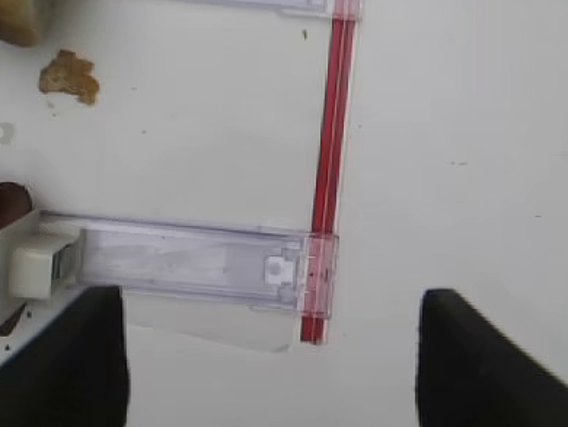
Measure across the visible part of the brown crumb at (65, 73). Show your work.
Real size: about 2.4 cm
Edges: (45, 68), (98, 82)
Size in the image = sqrt((98 - 45)^2 + (82 - 68)^2) = 55 px
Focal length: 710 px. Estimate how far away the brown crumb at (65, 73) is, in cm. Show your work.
Distance from the camera = focal length * real size / size in the image = 710 * 2.4 / 55 = 31.0 cm
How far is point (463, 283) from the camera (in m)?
0.327
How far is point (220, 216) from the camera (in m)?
0.322
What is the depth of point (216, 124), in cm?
31.8
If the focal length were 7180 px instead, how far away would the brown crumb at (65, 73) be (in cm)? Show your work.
Distance from the camera = focal length * real size / size in the image = 7180 * 2.4 / 55 = 313.3 cm
